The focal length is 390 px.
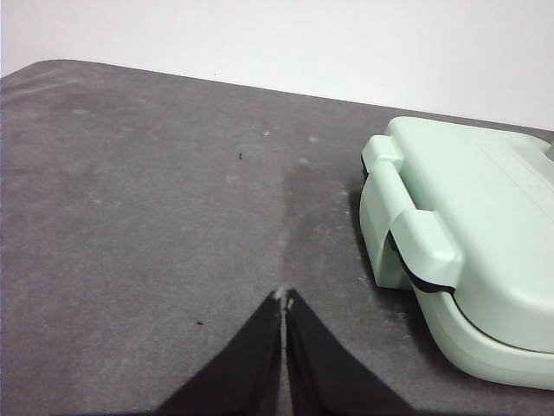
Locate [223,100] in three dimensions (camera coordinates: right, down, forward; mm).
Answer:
(-94, -170, 616)

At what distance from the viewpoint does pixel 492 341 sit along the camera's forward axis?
0.662 ft

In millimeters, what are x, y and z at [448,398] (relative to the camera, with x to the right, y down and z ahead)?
(99, 113, 236)

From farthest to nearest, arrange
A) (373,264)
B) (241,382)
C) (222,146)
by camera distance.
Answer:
(222,146)
(373,264)
(241,382)

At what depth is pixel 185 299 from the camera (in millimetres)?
270

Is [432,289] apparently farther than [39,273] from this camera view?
No

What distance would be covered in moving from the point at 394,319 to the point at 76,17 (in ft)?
2.15

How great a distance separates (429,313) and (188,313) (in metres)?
0.15

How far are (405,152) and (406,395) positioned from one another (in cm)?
18.6

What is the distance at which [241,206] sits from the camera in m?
0.37

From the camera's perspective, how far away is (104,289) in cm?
26.7

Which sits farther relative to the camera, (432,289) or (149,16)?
(149,16)

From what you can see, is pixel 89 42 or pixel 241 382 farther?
pixel 89 42

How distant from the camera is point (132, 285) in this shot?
27.3 cm

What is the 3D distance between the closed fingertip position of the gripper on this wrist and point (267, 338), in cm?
3.4

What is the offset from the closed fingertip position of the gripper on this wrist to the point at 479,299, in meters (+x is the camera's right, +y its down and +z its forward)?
(0.100, 0.017, 0.079)

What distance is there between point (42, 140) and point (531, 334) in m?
0.46

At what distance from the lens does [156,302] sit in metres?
0.27

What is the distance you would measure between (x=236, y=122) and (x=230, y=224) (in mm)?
240

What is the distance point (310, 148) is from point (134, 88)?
0.29 m

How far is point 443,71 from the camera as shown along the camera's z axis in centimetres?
68.0

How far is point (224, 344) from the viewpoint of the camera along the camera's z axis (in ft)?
0.80

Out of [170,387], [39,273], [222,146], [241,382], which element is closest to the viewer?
[241,382]

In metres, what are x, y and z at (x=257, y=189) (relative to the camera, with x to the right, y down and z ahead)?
(-0.027, -0.020, 0.404)

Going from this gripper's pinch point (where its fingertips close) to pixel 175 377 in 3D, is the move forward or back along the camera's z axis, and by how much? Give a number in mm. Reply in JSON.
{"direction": "forward", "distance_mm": 100}

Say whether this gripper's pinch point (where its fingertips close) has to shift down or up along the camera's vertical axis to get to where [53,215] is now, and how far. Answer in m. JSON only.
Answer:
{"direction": "up", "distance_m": 0.024}

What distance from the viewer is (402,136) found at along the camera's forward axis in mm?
350
